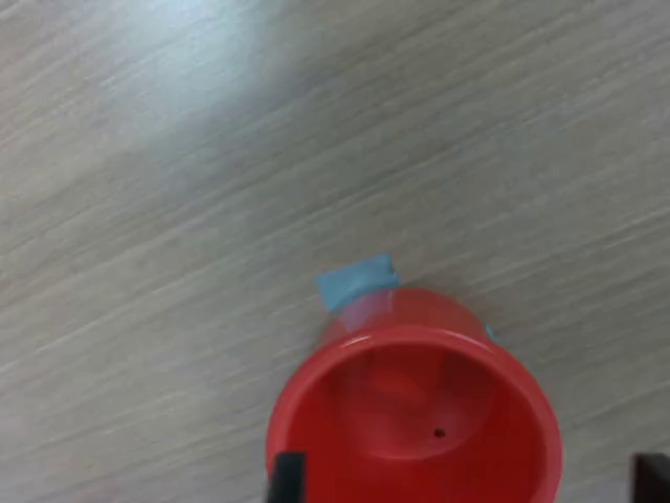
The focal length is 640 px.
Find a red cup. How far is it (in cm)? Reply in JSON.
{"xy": [408, 408], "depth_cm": 28.0}
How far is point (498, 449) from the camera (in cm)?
25.2
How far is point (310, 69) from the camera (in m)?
0.254
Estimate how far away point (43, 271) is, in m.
0.281
